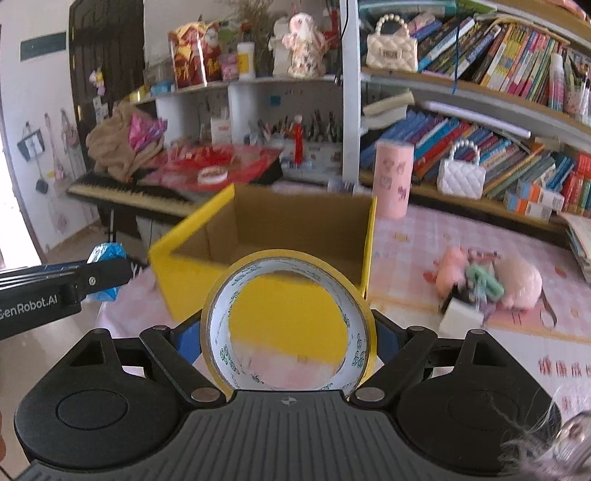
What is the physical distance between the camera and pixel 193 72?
772 millimetres

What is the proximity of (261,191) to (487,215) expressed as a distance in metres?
0.572

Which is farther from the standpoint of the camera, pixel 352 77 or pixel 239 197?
pixel 352 77

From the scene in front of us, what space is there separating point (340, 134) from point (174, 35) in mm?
662

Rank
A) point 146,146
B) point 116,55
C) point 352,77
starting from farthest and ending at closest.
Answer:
point 116,55, point 146,146, point 352,77

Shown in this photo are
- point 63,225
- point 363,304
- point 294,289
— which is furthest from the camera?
point 63,225

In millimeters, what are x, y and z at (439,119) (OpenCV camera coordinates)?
(377, -316, 608)

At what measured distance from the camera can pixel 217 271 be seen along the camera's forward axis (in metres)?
0.280

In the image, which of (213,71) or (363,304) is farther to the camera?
(213,71)

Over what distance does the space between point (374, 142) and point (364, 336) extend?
702 mm

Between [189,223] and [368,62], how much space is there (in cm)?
54.9

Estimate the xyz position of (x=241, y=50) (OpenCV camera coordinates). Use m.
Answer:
(-0.161, -0.593, 0.714)

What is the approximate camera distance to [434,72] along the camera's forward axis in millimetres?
536

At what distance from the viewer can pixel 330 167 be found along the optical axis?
2.887 feet

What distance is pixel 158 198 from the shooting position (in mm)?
704

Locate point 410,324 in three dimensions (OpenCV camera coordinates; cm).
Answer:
(15.5, 11.1, 34.1)

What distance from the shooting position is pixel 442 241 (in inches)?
20.30

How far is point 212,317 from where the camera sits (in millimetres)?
113

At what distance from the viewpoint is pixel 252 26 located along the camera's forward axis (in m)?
0.775

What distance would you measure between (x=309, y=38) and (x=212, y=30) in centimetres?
39.7

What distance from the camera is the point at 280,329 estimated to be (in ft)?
0.938

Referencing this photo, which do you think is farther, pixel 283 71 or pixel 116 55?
pixel 116 55

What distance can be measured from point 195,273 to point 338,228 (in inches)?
10.12
